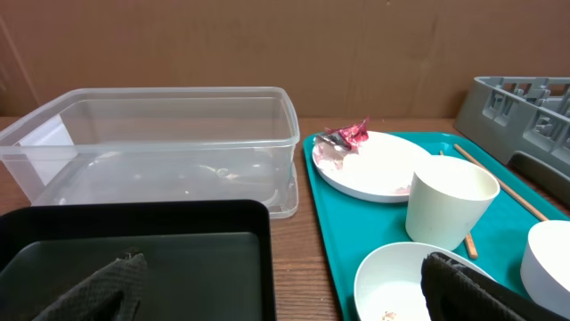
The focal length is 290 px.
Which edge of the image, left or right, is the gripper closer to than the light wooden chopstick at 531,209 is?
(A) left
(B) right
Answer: A
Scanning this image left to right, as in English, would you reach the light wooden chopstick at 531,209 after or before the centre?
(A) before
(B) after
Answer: B
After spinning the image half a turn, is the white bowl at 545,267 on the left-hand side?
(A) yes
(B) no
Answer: A
